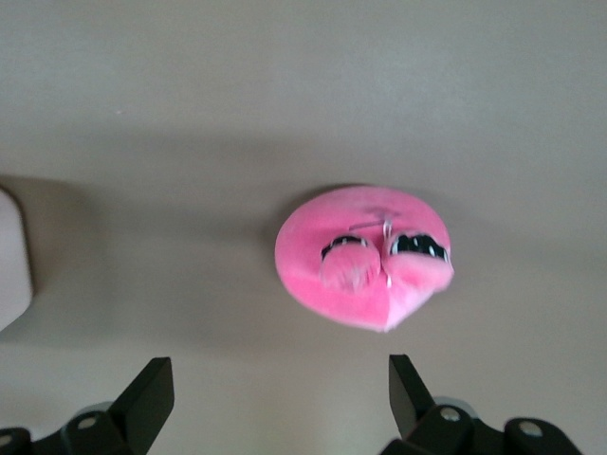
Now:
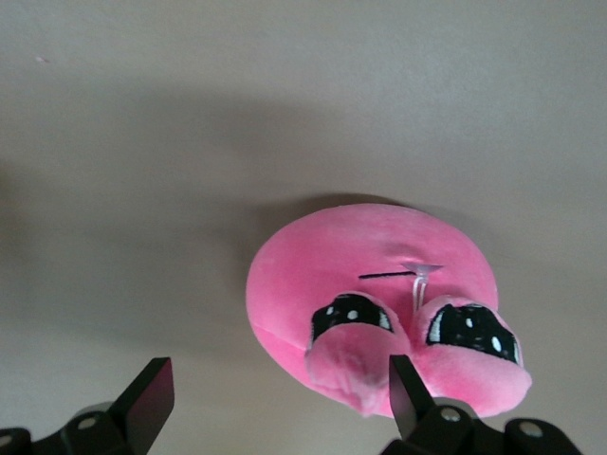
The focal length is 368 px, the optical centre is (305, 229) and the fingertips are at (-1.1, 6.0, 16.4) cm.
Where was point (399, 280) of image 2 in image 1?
[375, 227]
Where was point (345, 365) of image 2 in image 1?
[341, 265]
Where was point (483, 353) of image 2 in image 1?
[422, 255]
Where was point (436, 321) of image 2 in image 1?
[396, 242]
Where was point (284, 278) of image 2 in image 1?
[301, 237]
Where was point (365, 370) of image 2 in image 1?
[352, 264]
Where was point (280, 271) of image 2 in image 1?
[297, 234]
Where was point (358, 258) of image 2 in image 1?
[348, 217]
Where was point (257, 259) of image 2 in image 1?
[281, 231]
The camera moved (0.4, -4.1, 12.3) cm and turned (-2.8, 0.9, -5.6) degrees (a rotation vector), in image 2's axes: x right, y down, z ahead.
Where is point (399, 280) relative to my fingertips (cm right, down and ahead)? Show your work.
Match in image 1: (375, 227)
Lens distortion: small
With the camera's turn undone = (375, 227) rotated by (2.8, -0.9, 5.6) degrees = (370, 216)
Disparity in y = 216 - 280 = -64 px
Pixels from centre = 216 - 229 = -13 px
Depth = (focal length * move down - pixels from centre * move ahead) / disparity = (368 * (-4.1) - (-13) * 12.3) / (-64) = (-1508.8 - (-159.9)) / (-64) = -1348.9 / (-64) = 21.1 cm
Right of the camera = (x - centre x) * depth / focal length = (399 - 305) * 21.1 / 368 = 5.4 cm
Down from the camera = (y - centre y) * depth / focal length = (280 - 229) * 21.1 / 368 = 2.9 cm
From the fingertips = (right, down, depth) - fingertips = (5.4, 2.9, 21.1) - (-1.1, 6.0, 16.4) = (6.5, -3.1, 4.7) cm
Is that point where the fingertips would close? no
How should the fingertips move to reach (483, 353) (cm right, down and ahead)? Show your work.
Match in image 1: (422, 255)
Lens distortion: small
With the camera's turn undone = (422, 255) rotated by (2.8, -0.9, 5.6) degrees = (413, 248)
Disparity in y = 248 - 353 = -105 px
Pixels from centre = 248 - 229 = 19 px
Depth = (focal length * move down - pixels from centre * move ahead) / disparity = (368 * (-4.1) - 19 * 12.3) / (-105) = (-1508.8 - 233.7) / (-105) = -1742.5 / (-105) = 16.6 cm
Right of the camera = (x - centre x) * depth / focal length = (483 - 305) * 16.6 / 368 = 8.0 cm
Down from the camera = (y - centre y) * depth / focal length = (353 - 229) * 16.6 / 368 = 5.6 cm
From the fingertips = (right, down, depth) - fingertips = (8.0, 5.6, 16.6) - (-1.1, 6.0, 16.4) = (9.1, -0.4, 0.2) cm
Is that point where the fingertips would close? no
